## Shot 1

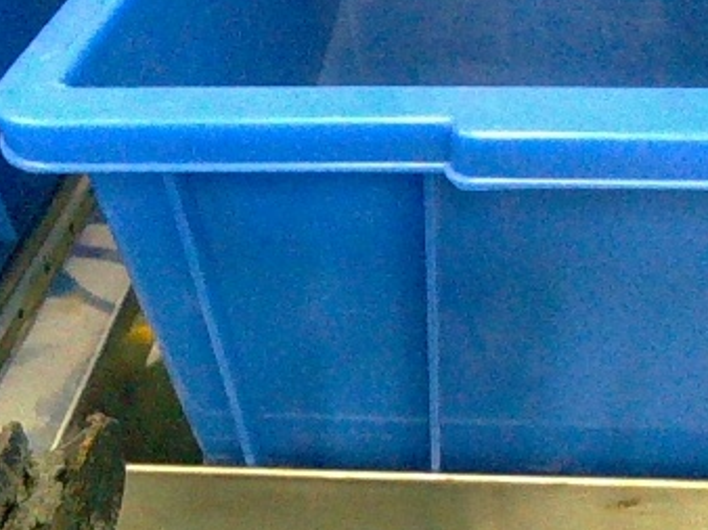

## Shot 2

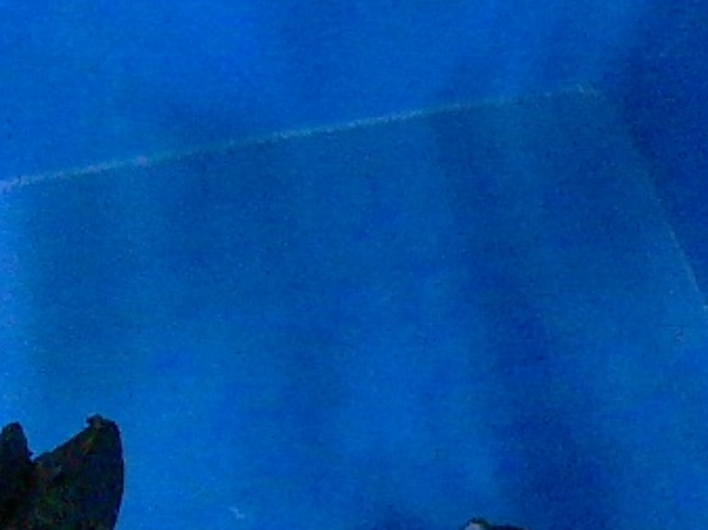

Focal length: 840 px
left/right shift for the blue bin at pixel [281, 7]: left by 2.3 in
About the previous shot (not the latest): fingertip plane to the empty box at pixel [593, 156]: 3.6 in
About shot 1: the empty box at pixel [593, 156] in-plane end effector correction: right by 1.1 in, then up by 0.0 in
